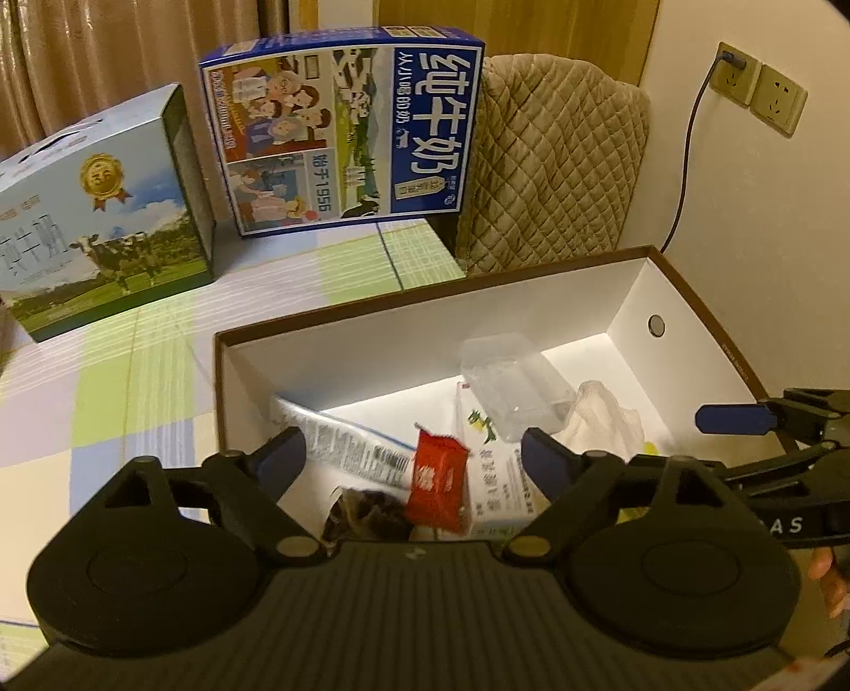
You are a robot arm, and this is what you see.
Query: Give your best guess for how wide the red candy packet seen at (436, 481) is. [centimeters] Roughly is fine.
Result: Approx. 3 cm.
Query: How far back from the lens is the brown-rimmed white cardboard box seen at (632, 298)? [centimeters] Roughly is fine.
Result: Approx. 33 cm.
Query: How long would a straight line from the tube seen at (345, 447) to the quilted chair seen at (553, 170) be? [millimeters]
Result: Approx. 503 mm.
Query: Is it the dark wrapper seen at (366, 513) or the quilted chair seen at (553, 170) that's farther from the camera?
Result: The quilted chair.
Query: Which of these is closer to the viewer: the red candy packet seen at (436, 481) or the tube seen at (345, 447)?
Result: The red candy packet.
